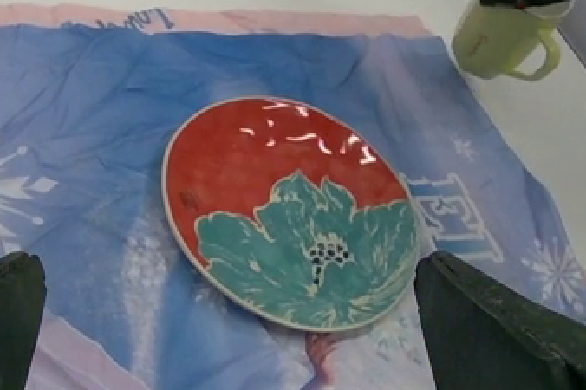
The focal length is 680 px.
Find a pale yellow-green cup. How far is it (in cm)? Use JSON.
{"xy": [496, 40], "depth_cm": 64.9}
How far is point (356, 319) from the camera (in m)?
0.49
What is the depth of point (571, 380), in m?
0.08
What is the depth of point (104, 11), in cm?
61.1
